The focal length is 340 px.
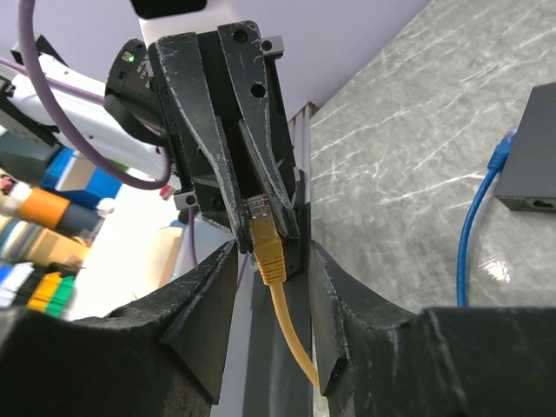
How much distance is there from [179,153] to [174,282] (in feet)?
0.418

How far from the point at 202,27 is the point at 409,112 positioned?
1.020 ft

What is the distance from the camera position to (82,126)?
0.346 m

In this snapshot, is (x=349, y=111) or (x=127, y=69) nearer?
(x=127, y=69)

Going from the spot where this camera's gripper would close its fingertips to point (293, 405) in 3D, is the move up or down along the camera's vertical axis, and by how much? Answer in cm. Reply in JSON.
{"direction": "down", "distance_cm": 18.6}

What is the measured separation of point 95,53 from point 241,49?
23.90 inches

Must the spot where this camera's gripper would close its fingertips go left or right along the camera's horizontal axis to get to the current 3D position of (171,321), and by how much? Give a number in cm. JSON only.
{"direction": "left", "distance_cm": 1.7}

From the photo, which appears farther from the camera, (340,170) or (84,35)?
(84,35)

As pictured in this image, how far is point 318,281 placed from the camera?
0.105 metres

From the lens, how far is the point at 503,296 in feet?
0.797

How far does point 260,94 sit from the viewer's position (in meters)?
0.176

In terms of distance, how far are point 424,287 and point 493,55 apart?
0.258 meters

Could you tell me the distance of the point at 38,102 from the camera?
0.338m

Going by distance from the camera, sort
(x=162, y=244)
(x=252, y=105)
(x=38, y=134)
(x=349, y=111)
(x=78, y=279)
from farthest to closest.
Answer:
(x=78, y=279) > (x=162, y=244) > (x=349, y=111) > (x=38, y=134) > (x=252, y=105)

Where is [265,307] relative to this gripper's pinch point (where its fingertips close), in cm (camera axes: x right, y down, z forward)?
(-2.1, 12.1, 32.5)

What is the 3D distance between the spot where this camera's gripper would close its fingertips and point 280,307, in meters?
0.036

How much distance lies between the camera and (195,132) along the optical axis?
159 millimetres

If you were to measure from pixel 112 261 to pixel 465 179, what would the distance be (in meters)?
2.232

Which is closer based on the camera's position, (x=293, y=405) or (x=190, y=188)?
(x=190, y=188)

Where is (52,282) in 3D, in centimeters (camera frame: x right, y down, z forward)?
(-133.1, 43.7, 194.1)

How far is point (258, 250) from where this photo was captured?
0.152 meters

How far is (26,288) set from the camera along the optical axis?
185.2 centimetres

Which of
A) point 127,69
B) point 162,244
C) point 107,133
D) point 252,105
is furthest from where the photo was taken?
point 162,244

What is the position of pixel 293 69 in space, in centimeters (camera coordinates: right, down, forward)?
(1.7, -26.4, 65.5)

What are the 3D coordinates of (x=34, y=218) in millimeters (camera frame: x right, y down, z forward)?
(-1666, 80, 2253)

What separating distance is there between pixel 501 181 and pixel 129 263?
2.193 m

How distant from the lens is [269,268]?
15.7 centimetres
